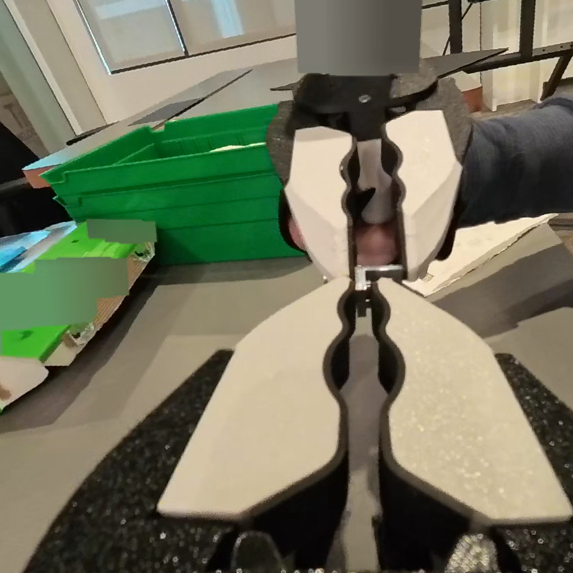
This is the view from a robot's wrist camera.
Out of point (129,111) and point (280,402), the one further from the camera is point (129,111).
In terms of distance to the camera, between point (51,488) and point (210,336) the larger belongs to point (210,336).
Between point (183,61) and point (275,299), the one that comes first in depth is point (275,299).
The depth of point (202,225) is 20 inches.
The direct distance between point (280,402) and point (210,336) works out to 13 inches.
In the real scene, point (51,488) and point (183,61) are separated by 165 inches, point to point.
